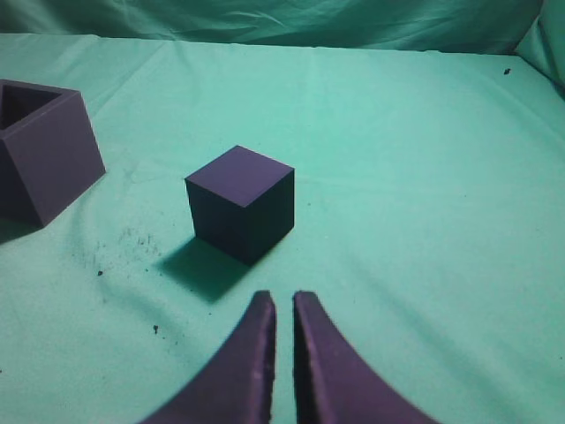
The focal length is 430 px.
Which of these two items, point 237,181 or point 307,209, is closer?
point 237,181

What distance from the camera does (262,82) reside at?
0.537 m

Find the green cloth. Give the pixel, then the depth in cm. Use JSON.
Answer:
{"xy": [424, 176], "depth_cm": 37.8}

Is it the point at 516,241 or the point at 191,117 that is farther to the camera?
the point at 191,117

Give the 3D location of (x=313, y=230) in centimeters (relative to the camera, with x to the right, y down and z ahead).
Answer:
(2.2, 2.6, 32.3)

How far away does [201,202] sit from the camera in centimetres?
29.4

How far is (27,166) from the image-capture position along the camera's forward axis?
0.992ft

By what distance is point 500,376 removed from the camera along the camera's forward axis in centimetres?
23.1

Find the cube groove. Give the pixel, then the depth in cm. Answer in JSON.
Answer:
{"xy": [40, 149], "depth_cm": 31.0}

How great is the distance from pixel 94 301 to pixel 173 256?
0.057 m

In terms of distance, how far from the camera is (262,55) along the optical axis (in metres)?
0.614

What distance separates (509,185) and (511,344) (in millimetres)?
165

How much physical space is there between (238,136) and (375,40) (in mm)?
341

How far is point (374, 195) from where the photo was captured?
356mm

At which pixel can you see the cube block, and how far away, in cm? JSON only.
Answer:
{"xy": [239, 202], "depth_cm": 27.0}

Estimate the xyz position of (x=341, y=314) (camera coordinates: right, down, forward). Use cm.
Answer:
(3.4, 7.2, 26.3)

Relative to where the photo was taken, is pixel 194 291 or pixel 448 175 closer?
pixel 194 291

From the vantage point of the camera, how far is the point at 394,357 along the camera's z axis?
0.240 metres

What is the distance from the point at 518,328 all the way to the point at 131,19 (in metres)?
0.679

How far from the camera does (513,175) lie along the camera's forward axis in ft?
1.257
